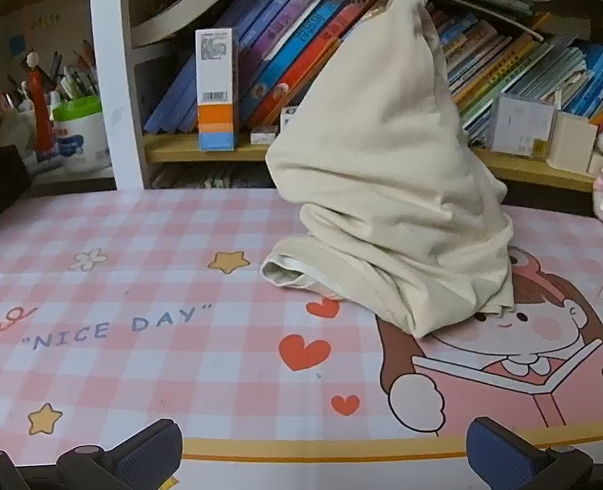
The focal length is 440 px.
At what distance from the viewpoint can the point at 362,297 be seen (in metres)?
0.298

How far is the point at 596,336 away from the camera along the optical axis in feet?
0.929

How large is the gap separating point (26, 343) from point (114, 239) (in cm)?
14.9

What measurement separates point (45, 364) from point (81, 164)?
0.381m

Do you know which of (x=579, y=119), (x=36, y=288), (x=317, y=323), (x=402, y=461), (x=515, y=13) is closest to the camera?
(x=402, y=461)

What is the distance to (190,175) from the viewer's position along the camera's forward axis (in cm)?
56.4

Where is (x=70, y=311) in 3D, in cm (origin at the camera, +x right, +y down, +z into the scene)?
(-18.4, 4.7, 31.3)

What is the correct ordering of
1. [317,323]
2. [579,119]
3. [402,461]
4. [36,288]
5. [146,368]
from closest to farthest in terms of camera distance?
[402,461]
[146,368]
[317,323]
[36,288]
[579,119]

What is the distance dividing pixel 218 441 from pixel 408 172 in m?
0.216

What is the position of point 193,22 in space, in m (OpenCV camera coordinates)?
(-0.127, -0.265, 0.461)

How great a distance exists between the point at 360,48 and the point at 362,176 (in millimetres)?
100

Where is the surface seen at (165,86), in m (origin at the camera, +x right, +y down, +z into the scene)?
(-0.182, -0.218, 0.551)

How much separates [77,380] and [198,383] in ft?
0.274

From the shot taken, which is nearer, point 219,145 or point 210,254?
point 210,254

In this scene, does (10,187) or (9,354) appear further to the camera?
(10,187)

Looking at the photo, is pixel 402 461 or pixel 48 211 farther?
pixel 48 211

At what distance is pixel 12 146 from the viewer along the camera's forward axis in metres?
0.528

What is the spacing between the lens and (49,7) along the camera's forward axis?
0.652 metres

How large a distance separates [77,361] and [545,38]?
2.079 ft

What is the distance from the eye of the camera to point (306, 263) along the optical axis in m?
0.314

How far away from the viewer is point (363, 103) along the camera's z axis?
0.309 meters

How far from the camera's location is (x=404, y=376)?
0.254 metres

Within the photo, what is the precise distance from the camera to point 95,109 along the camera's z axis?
1.758 ft
